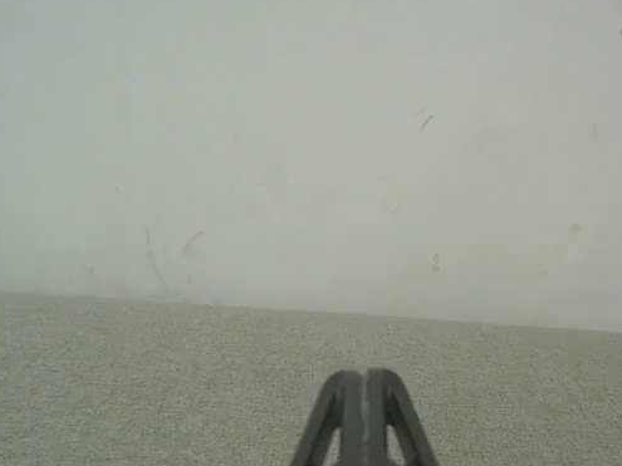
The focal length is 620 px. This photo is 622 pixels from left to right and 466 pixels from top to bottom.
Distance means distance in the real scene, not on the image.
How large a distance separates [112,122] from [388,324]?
297mm

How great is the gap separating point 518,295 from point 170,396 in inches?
14.94

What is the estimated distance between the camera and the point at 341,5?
49.5cm

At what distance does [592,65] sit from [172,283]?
1.380ft

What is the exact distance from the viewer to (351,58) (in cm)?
51.1

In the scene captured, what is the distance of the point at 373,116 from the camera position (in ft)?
1.734

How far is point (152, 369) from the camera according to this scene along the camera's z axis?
0.358m

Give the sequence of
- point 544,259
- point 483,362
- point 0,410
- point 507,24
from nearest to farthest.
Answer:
point 0,410 → point 483,362 → point 507,24 → point 544,259

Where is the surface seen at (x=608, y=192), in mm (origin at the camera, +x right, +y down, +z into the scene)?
(269, -37, 541)

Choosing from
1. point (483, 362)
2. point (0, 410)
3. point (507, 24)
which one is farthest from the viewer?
point (507, 24)

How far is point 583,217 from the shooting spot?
0.552 meters

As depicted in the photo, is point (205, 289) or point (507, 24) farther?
point (205, 289)

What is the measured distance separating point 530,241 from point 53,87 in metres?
0.432

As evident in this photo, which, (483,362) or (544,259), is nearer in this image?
(483,362)

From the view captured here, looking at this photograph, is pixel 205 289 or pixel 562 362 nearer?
pixel 562 362

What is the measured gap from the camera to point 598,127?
518 mm

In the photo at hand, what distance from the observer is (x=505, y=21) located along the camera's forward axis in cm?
49.0

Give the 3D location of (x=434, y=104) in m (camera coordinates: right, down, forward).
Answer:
(0.103, -0.106, 0.521)

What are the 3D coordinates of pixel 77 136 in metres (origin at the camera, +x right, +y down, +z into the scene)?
(-0.195, -0.079, 0.554)

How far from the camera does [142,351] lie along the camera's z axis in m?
0.379

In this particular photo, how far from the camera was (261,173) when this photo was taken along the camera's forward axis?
557 mm

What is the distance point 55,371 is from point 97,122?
25.7 cm

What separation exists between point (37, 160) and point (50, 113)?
4.5cm
